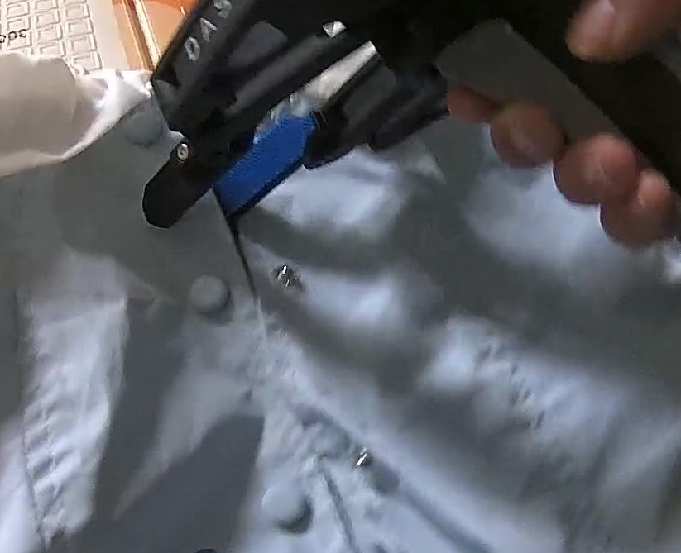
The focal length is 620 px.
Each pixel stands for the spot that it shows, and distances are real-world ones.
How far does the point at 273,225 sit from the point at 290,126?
40mm

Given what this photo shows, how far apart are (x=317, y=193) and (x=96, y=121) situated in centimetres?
8.4

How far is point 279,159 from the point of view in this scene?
0.201 metres

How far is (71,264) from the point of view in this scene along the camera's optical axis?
0.617 ft

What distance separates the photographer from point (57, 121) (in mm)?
191

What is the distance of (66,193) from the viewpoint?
0.195 metres

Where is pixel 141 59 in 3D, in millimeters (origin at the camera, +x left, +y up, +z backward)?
(102, 117, -300)

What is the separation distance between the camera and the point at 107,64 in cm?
29.4

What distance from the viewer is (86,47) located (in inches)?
11.75

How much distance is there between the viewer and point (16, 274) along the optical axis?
18.0 cm

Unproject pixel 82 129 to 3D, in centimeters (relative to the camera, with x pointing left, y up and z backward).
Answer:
(8.7, 5.4, -19.6)

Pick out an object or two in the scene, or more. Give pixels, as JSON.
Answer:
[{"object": "light blue snap-button shirt", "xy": [424, 361]}]

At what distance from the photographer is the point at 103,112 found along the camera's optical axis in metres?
0.199
